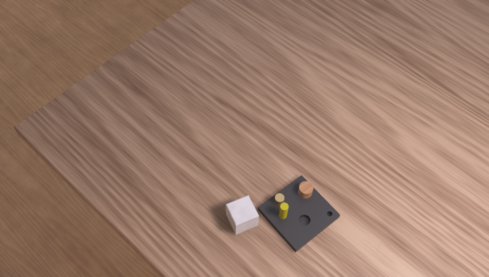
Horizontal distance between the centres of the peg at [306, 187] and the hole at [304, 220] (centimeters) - 4.6 cm
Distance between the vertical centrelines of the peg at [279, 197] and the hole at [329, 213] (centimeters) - 7.7 cm
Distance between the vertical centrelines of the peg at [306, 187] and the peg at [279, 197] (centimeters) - 4.4 cm
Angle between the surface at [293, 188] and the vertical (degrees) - 90°
